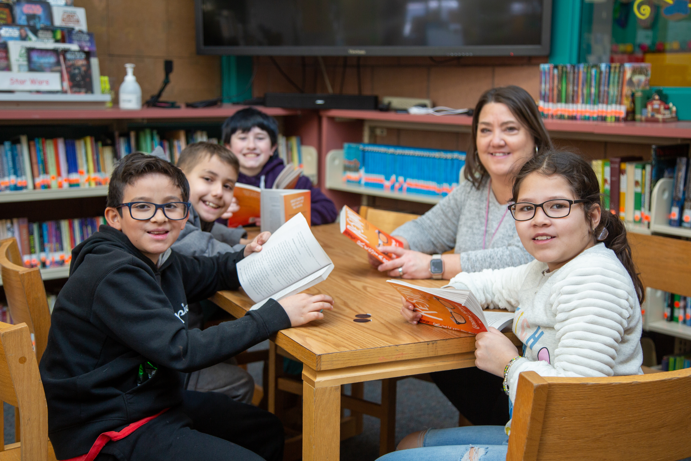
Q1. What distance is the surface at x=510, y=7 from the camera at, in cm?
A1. About 311.2 cm.

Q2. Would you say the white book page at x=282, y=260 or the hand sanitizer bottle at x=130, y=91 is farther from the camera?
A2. That's the hand sanitizer bottle.

